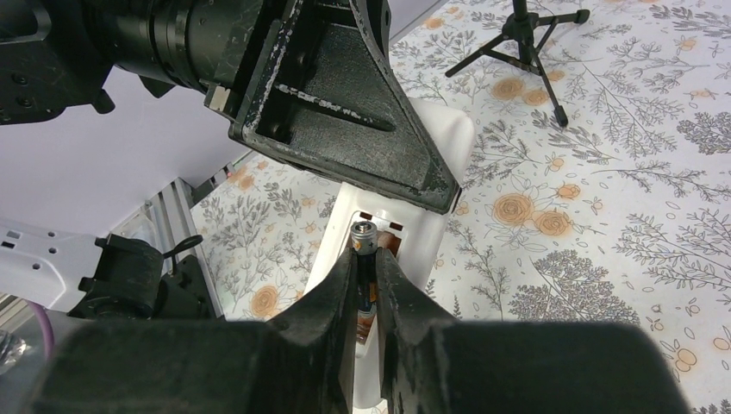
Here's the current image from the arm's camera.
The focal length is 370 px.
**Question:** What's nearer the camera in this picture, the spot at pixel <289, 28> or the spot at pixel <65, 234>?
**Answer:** spot at pixel <289, 28>

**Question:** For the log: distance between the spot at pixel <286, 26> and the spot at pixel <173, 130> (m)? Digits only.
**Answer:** 0.582

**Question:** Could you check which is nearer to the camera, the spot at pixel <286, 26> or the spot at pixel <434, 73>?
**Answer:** spot at pixel <286, 26>

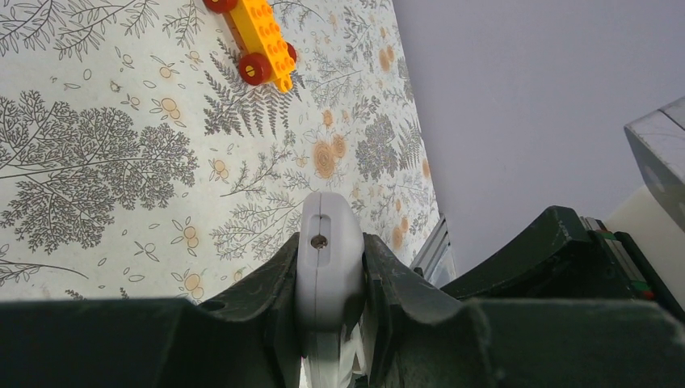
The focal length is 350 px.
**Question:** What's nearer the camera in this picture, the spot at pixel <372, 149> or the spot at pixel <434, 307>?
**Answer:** spot at pixel <434, 307>

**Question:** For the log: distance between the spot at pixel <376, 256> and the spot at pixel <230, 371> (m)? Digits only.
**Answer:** 0.069

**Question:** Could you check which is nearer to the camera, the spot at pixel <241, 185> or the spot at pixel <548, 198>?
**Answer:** spot at pixel <241, 185>

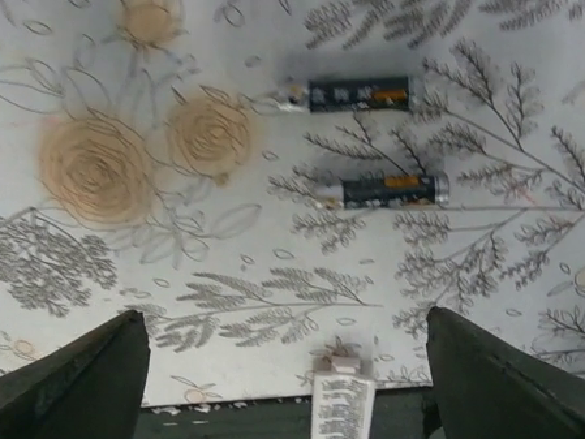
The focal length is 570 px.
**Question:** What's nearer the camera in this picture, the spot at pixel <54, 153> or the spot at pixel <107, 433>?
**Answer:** spot at pixel <107, 433>

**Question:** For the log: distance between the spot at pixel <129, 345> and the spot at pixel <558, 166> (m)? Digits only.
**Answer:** 0.139

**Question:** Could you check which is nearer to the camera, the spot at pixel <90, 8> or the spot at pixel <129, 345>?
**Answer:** spot at pixel <129, 345>

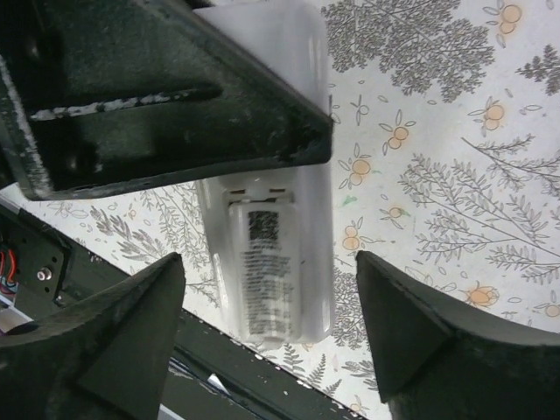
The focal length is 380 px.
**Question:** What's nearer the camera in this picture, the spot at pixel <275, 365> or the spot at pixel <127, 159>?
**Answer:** spot at pixel <127, 159>

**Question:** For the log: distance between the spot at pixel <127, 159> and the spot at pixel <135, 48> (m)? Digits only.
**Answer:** 0.031

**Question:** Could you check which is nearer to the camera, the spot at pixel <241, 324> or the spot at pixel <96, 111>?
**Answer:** spot at pixel <96, 111>

